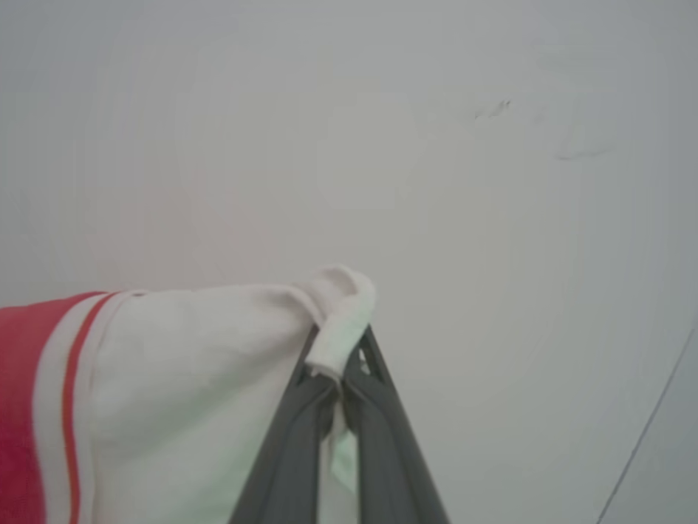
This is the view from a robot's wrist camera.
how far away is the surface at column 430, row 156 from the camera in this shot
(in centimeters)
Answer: Close to 42.1 centimeters.
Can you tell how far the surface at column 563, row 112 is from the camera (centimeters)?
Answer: Approximately 45.6 centimeters.
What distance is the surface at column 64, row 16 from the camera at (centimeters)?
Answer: It's roughly 38.2 centimeters from the lens.
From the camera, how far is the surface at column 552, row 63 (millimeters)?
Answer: I'd say 465 millimeters.
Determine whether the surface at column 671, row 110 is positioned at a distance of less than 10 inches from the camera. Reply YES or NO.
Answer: NO
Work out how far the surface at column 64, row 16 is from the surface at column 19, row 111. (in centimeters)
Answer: Around 12.1 centimeters, point to point.
